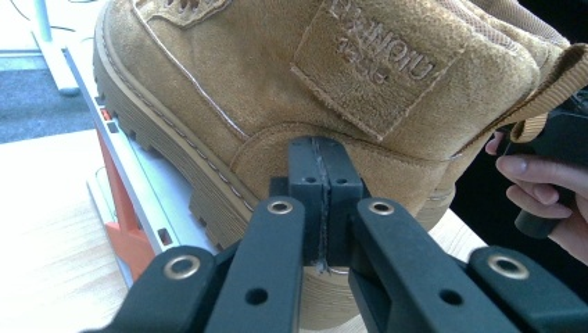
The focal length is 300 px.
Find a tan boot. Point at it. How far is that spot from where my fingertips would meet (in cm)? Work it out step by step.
Where the fingertips would meet: pixel (307, 153), depth ≈ 10.8 cm
Tan boot: pixel (229, 77), depth ≈ 14.4 cm
Forward = object depth - fingertip depth = 14.4 - 10.8 = 3.6 cm
Right of the fingertips ≈ -3.5 cm
Down from the fingertips ≈ -3.8 cm
Straight-line distance = sqrt(forward^2 + right^2 + down^2) = sqrt(3.6^2 + (-3.5)^2 + (-3.8)^2) = 6.3 cm
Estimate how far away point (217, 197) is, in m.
0.148
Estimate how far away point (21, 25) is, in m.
1.345
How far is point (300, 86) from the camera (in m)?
0.117
